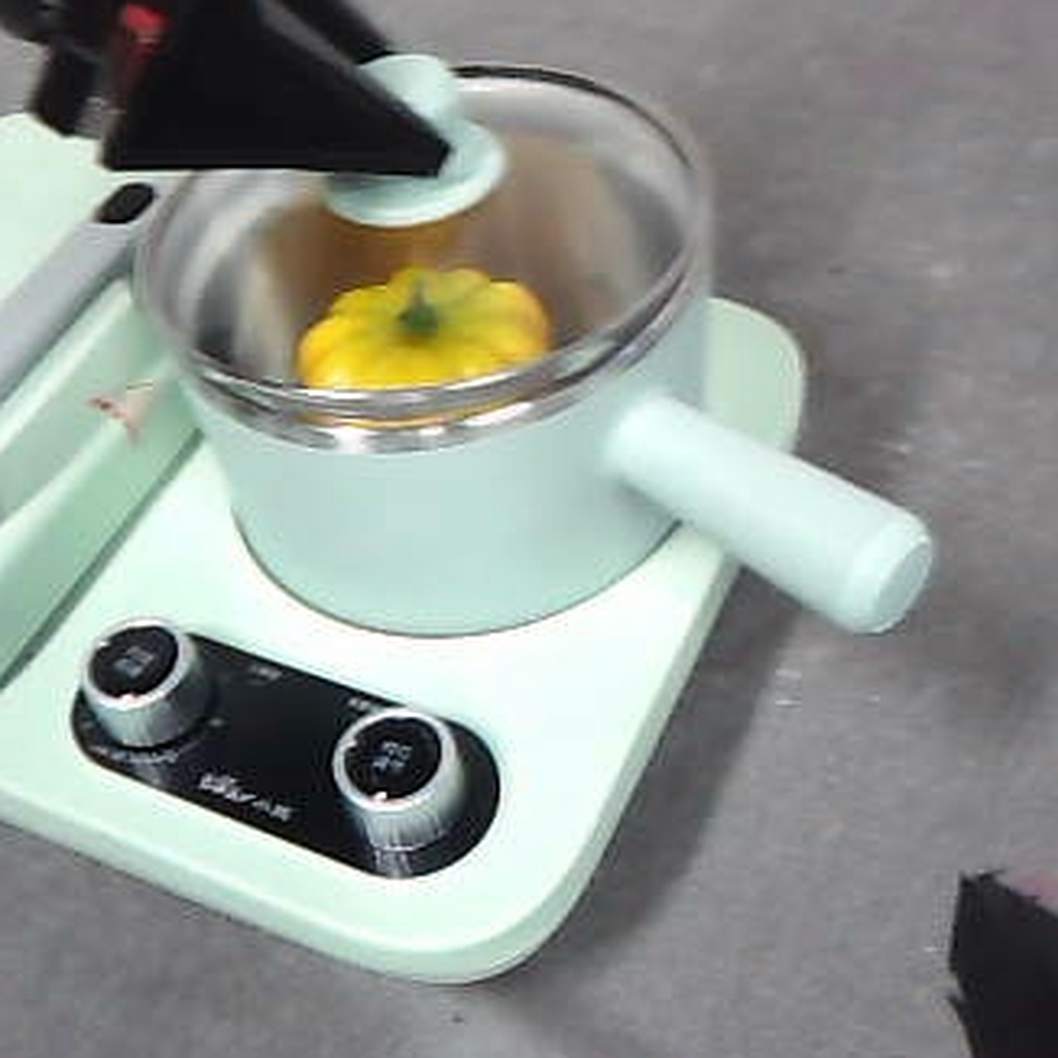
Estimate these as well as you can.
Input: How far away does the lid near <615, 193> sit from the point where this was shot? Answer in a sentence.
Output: From the viewpoint of this photo, the lid near <615, 193> is 0.418 m away.
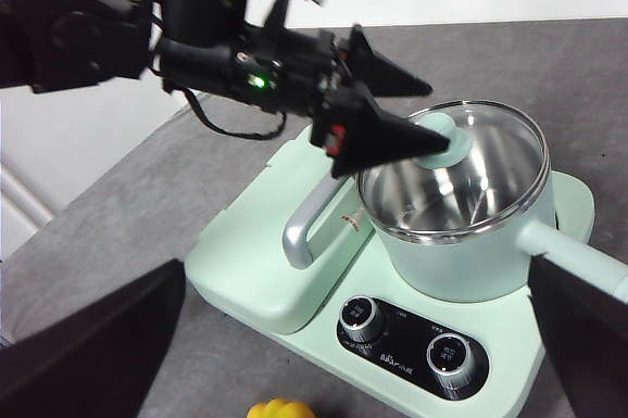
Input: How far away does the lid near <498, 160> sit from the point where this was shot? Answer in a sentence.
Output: From the viewpoint of this photo, the lid near <498, 160> is 0.393 m away.
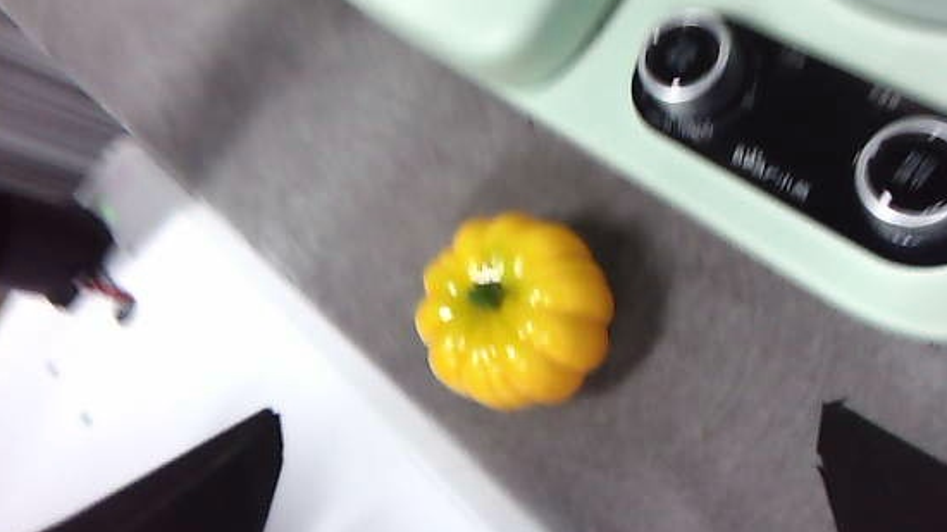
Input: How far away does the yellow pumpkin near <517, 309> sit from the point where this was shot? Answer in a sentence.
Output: From the viewpoint of this photo, the yellow pumpkin near <517, 309> is 0.301 m away.
